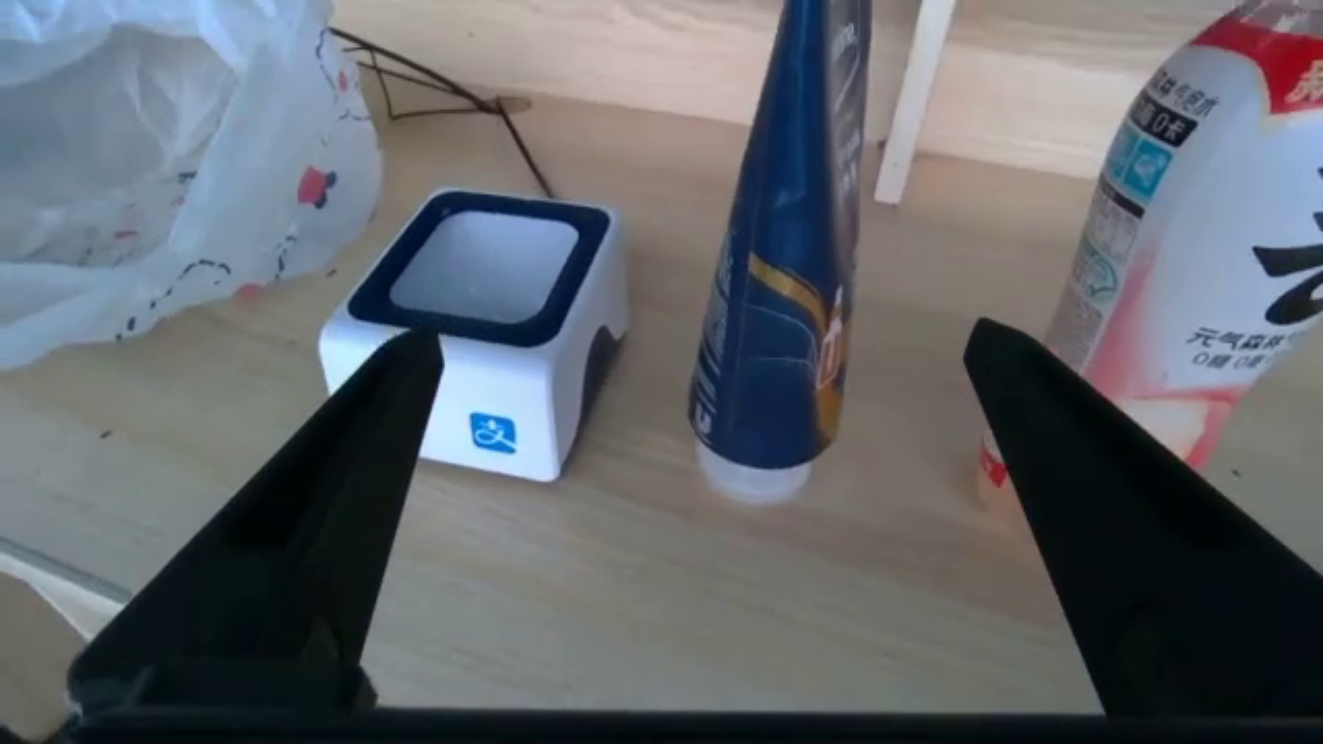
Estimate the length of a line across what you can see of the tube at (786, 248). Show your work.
Real size ≈ 3.8 cm
Opposite edges: (722, 241), (856, 257)
Apparent size = √((856 - 722)² + (257 - 241)²) = 135 px
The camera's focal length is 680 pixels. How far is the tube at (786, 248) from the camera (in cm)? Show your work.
Depth = focal length × real size / apparent size = 680 × 3.8 / 135 = 19.1 cm
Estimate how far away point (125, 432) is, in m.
0.299
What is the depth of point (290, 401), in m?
0.314
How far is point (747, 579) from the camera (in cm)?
24.7
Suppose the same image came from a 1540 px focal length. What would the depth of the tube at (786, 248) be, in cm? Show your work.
Depth = focal length × real size / apparent size = 1540 × 3.8 / 135 = 43.3 cm
